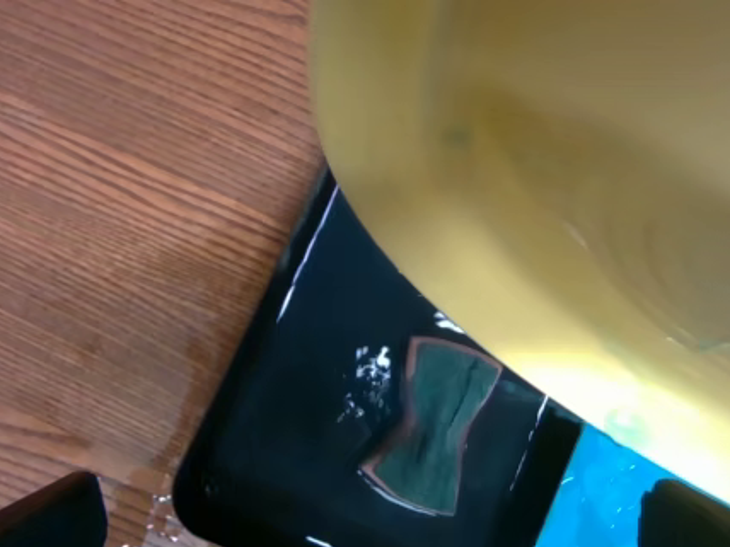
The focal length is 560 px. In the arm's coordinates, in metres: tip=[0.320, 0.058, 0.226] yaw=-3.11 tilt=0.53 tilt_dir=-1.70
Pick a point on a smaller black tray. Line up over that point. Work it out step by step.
Smaller black tray: at (289, 428)
Going straight down, the gripper lands at: (336, 392)
Error right in the image ≈ -0.027 m
Error up in the image ≈ -0.020 m
Image right, in the arm's axes = (cos(yaw), sin(yaw)) = (cos(-3.11), sin(-3.11)) = (-1.000, -0.032)
Image up, in the arm's axes = (-sin(yaw), cos(yaw)) = (0.032, -1.000)
Move = error right × image right + error up × image up = -0.027 × (-1.000, -0.032) + (-0.020) × (0.032, -1.000) = (0.026, 0.021) m
New position = tip + move = (0.320, 0.058) + (0.026, 0.021) = (0.346, 0.079) m
Distance to move = √(0.026² + 0.021²) = 0.033 m
Lined up to begin with (within 0.02 m)? 0.033 ≥ 0.02, so no
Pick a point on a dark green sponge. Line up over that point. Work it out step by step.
Dark green sponge: at (432, 428)
Going straight down, the gripper lands at: (336, 392)
Error right in the image ≈ 0.052 m
Error up in the image ≈ -0.018 m
Image right, in the arm's axes = (cos(yaw), sin(yaw)) = (cos(-3.11), sin(-3.11)) = (-1.000, -0.032)
Image up, in the arm's axes = (-sin(yaw), cos(yaw)) = (0.032, -1.000)
Move = error right × image right + error up × image up = 0.052 × (-1.000, -0.032) + (-0.018) × (0.032, -1.000) = (-0.053, 0.016) m
New position = tip + move = (0.320, 0.058) + (-0.053, 0.016) = (0.267, 0.074) m
Distance to move = √((-0.053)² + 0.016²) = 0.055 m
Lined up to begin with (within 0.02 m)? 0.055 ≥ 0.02, so no
